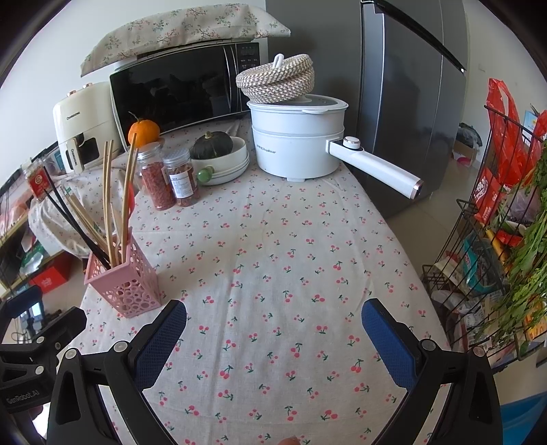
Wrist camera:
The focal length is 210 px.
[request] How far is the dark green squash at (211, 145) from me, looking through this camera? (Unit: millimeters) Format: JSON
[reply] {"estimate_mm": 434}
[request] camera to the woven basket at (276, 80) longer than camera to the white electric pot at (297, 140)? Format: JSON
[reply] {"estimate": false}
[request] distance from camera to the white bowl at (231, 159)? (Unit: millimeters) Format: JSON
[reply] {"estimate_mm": 436}
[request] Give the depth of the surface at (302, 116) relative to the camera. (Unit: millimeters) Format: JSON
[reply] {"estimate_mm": 351}
